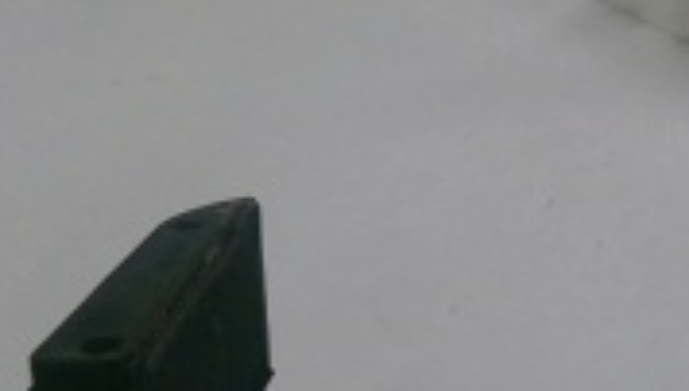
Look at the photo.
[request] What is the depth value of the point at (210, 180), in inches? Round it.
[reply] 11 in
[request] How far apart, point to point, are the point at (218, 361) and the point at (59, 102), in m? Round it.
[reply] 0.25 m
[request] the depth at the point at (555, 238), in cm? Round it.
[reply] 25 cm
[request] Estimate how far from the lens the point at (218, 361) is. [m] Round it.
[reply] 0.09 m
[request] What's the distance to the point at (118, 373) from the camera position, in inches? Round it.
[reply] 3 in
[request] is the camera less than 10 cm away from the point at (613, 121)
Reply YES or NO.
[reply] NO
